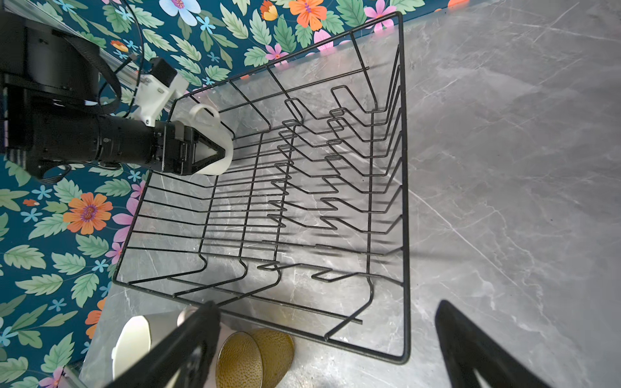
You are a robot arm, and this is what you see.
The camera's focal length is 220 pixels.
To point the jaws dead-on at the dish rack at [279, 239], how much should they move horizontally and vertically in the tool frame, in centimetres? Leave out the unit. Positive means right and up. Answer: (-7.2, -14.8)
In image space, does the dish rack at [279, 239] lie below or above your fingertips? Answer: above
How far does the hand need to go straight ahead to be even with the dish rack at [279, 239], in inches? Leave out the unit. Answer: 9.2
